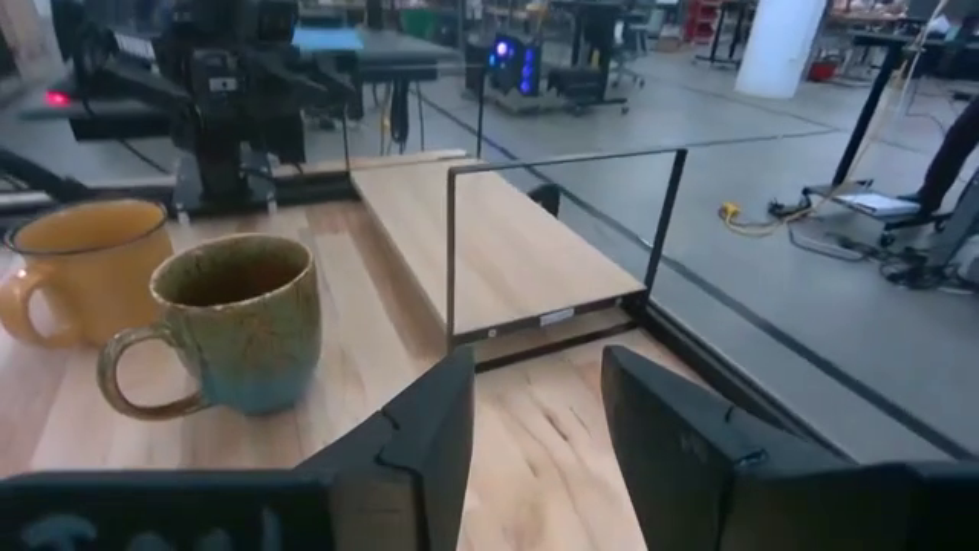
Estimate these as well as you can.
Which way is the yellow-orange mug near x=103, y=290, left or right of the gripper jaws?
left

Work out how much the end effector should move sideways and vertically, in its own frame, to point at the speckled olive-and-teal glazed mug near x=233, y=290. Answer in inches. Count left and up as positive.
[+8.2, -3.4]

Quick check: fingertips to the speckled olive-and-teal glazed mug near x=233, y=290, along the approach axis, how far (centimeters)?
25.7

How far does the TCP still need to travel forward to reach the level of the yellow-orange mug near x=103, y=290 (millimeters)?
274

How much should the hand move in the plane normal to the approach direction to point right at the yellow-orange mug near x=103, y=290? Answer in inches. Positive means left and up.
[+12.8, -3.7]

